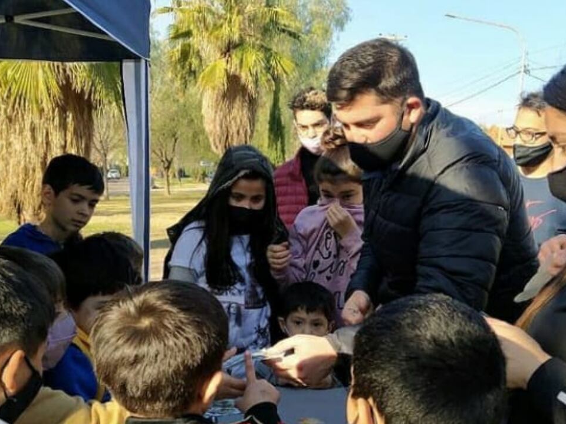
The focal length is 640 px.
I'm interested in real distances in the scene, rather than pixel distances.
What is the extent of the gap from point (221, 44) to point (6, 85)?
8.59 metres

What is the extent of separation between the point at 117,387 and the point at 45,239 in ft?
6.99

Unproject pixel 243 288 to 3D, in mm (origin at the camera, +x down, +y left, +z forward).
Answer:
(377, 192, 3143)

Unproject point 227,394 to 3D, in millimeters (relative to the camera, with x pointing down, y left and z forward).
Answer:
(553, 167, 1944)

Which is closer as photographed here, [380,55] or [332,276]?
[380,55]

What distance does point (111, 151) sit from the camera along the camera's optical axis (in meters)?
41.7

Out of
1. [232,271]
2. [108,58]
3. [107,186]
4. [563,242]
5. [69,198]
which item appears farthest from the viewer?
[107,186]

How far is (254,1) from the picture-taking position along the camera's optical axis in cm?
1720

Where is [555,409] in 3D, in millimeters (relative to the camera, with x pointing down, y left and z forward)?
(416, -573, 1357)

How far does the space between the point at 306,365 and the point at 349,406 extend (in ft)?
2.05

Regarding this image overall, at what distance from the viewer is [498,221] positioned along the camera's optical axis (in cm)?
205

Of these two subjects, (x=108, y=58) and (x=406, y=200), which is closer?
(x=406, y=200)

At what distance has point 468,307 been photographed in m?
1.48

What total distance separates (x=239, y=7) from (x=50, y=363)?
15570mm

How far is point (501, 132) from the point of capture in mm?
10620

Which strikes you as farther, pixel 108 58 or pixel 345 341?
pixel 108 58

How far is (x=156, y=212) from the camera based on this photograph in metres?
24.2

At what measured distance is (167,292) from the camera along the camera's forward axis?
173 cm

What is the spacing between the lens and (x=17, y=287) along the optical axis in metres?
1.82

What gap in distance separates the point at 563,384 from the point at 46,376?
66.1 inches

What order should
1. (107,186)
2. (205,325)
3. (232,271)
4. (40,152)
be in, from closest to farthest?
(205,325) < (232,271) < (40,152) < (107,186)

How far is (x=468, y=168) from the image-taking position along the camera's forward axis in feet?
6.91

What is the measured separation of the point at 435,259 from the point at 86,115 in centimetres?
807
